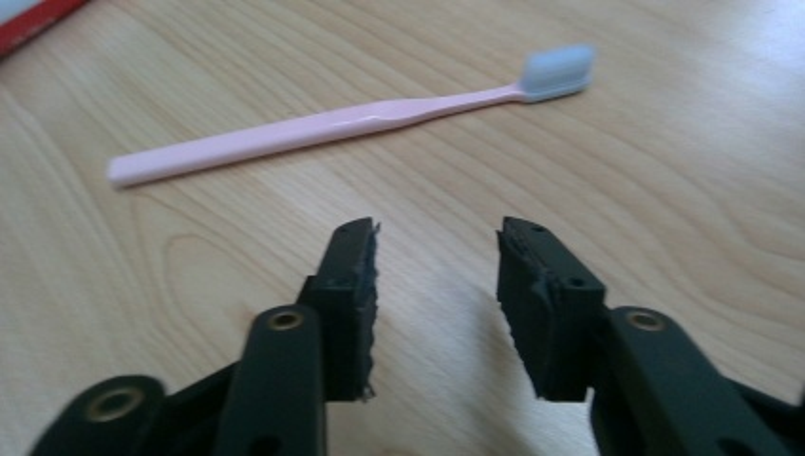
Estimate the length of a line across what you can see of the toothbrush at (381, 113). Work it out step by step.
True size ~ 18.8 cm
Endpoints: (108, 176), (591, 65)
Size in the image = sqrt((591 - 108)**2 + (176 - 65)**2) = 496 px
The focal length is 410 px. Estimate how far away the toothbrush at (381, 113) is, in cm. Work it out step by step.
Depth = focal length * true size / size in the image = 410 * 18.8 / 496 = 15.5 cm
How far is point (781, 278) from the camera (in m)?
0.122
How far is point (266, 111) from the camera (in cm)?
17.2
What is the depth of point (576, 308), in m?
0.072
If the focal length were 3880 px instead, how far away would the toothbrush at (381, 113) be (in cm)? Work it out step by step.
Depth = focal length * true size / size in the image = 3880 * 18.8 / 496 = 147.1 cm
